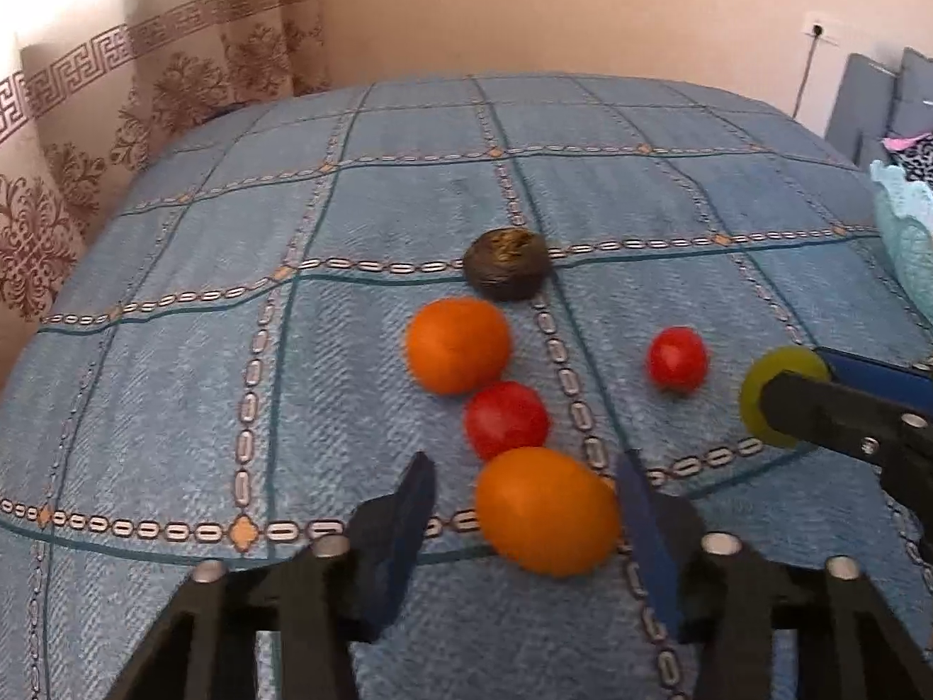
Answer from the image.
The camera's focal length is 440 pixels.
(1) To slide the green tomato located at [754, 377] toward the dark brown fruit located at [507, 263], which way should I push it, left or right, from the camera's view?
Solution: left
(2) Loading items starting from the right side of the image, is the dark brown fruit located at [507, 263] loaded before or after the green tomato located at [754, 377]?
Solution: after
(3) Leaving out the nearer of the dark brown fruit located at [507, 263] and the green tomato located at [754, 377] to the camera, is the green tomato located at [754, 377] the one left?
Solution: no
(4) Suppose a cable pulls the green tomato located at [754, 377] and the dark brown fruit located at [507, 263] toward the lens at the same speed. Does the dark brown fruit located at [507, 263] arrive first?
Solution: no
